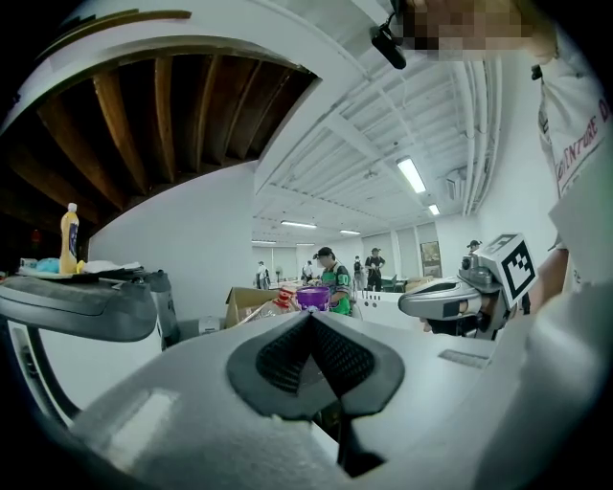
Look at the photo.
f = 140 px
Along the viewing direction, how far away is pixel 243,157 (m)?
1.49 meters
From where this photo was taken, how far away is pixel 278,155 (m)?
1.52 meters
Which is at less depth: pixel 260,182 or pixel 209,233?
pixel 209,233
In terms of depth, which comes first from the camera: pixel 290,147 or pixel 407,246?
pixel 290,147
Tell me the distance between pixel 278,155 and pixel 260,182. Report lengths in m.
0.64 meters
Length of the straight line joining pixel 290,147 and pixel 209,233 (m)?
1.26 meters
